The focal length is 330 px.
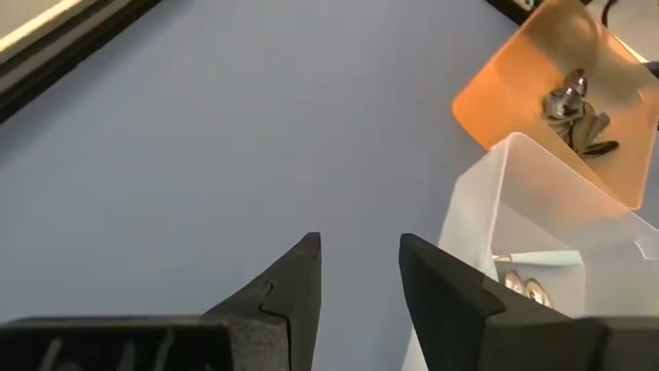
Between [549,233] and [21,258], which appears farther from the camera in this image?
[549,233]

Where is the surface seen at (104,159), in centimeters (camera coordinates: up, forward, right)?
(1.9, 21.0, -14.5)

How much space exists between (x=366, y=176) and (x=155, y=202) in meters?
0.156

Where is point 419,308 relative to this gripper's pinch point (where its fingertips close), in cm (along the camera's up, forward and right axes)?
(-1.2, -2.2, 1.3)

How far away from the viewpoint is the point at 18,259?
0.176m

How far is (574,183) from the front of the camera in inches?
11.26

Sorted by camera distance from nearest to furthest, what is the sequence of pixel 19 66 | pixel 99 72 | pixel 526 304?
1. pixel 526 304
2. pixel 19 66
3. pixel 99 72

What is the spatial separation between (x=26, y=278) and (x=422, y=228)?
25.9cm

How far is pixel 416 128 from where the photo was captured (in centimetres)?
31.9

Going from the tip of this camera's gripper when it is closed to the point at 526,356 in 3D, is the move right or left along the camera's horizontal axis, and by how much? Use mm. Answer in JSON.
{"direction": "right", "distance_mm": 18}

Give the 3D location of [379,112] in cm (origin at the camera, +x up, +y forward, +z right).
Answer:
(7.1, 31.0, 4.4)

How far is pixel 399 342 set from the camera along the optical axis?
23.4 cm

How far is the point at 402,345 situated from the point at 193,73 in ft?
0.833

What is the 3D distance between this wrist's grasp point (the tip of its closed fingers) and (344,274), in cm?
13.6

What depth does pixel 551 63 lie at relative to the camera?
0.442 m

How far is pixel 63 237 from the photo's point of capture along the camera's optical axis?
0.613 ft

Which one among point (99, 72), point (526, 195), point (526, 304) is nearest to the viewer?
point (526, 304)

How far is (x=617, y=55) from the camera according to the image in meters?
0.424

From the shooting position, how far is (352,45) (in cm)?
33.1

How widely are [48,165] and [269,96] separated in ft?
0.502

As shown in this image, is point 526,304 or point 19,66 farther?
point 19,66

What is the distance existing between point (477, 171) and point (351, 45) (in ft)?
0.564

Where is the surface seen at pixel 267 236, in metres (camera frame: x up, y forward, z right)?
(-0.033, 0.229, -0.045)

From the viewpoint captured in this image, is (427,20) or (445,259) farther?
(427,20)

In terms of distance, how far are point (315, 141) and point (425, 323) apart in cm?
20.5

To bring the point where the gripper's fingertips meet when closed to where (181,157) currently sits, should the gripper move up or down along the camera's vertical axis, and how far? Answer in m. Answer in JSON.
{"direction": "up", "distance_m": 0.041}

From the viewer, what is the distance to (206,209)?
22.1 centimetres
